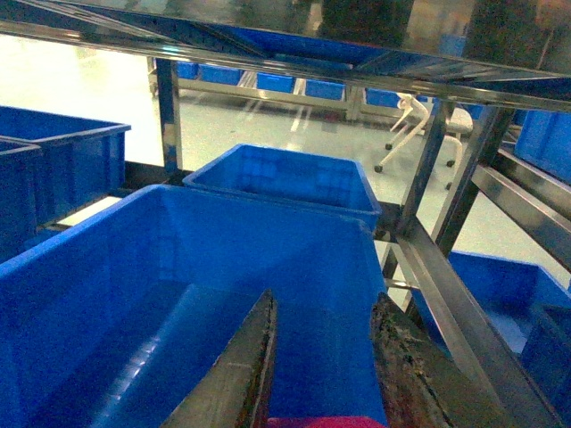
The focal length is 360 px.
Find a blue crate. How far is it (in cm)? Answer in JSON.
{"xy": [312, 182], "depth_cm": 96.1}
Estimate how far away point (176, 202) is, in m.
0.53
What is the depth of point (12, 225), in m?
0.61
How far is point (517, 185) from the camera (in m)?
0.70
